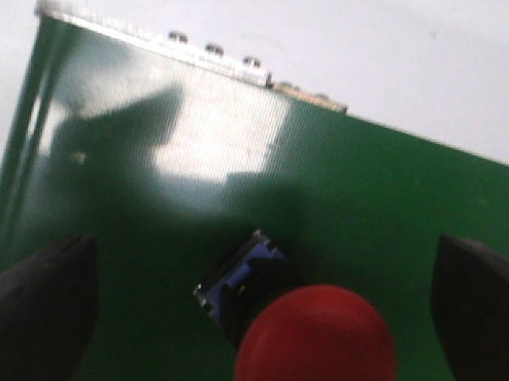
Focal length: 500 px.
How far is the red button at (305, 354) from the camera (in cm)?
10.5
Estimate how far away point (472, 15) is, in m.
0.286
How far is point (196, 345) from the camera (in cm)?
18.2
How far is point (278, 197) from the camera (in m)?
0.187
